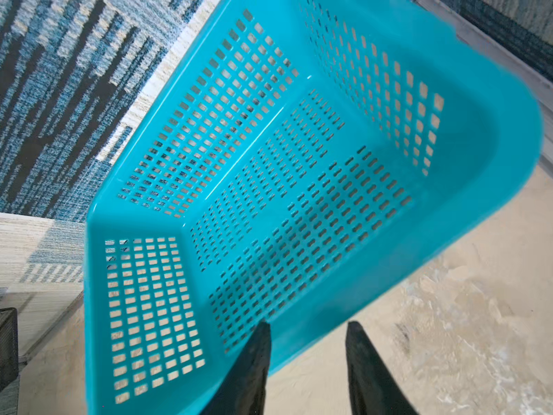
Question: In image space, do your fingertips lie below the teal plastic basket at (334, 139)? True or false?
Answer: True.

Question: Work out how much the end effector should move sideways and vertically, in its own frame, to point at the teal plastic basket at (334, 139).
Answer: Right by 1.0 in; up by 1.5 in.

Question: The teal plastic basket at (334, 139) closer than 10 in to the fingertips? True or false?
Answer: True.

